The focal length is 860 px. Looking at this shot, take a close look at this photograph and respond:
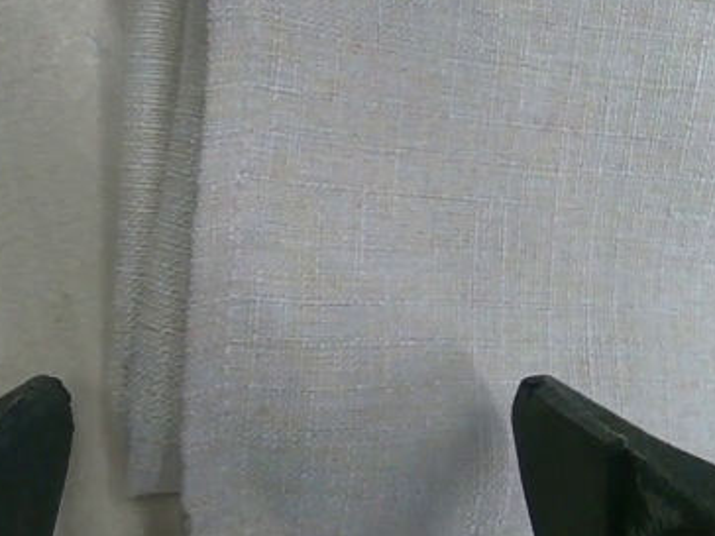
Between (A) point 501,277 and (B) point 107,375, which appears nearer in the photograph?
(B) point 107,375

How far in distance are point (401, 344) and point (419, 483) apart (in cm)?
2.9

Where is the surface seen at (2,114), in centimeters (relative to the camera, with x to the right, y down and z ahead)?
(-6.3, -2.7, 14.9)

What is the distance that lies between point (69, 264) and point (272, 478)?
0.183 ft

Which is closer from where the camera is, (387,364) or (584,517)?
(584,517)

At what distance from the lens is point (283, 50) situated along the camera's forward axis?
0.536 feet

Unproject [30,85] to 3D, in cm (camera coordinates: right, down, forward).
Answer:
(-5.9, -3.3, 15.0)

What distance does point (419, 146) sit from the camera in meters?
0.17

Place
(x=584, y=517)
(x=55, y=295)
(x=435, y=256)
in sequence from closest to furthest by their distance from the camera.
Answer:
(x=584, y=517) < (x=55, y=295) < (x=435, y=256)

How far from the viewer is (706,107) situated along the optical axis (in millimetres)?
190

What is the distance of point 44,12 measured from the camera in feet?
0.49

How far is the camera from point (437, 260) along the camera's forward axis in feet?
0.57

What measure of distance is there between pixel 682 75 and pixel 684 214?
0.097 ft

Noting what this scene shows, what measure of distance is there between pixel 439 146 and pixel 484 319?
0.04 meters

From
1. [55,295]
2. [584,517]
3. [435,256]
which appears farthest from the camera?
[435,256]

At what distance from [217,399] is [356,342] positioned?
0.03 m

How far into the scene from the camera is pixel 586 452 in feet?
0.38

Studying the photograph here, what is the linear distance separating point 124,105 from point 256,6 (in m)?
0.03

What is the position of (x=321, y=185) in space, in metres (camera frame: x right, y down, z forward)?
(-0.007, -0.016, 0.166)

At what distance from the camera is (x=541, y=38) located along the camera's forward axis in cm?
17.9

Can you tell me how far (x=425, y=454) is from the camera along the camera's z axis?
173 mm

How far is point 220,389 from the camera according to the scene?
16.1 cm

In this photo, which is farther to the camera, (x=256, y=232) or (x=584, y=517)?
(x=256, y=232)
